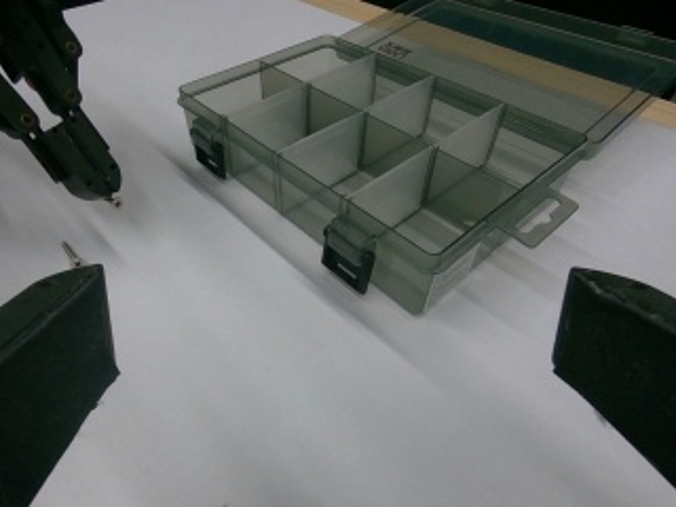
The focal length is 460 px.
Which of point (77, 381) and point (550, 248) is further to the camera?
point (550, 248)

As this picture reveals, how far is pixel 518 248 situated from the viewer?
247 millimetres

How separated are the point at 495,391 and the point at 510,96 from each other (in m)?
0.256

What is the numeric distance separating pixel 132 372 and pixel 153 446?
3.4 centimetres

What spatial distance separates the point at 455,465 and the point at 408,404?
0.027 metres

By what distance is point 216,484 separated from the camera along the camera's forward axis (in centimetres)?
15.7

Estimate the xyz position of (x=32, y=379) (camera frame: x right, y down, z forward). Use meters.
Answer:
(-0.041, 0.017, 0.058)

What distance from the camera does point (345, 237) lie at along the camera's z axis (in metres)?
0.203

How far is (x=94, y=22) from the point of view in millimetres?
455

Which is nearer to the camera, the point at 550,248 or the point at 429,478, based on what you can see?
the point at 429,478

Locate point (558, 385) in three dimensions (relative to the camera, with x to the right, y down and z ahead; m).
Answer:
(0.088, 0.053, 0.193)

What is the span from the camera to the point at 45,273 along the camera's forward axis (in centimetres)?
21.8

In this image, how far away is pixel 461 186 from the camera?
0.773 ft

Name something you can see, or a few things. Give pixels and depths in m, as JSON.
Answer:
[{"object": "box", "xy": [396, 263], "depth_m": 0.198}]

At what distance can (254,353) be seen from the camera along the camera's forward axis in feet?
0.636

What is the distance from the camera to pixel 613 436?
181 millimetres

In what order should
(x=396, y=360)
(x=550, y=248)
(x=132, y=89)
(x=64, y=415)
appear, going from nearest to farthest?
(x=64, y=415), (x=396, y=360), (x=550, y=248), (x=132, y=89)

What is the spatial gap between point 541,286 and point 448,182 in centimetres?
6.7
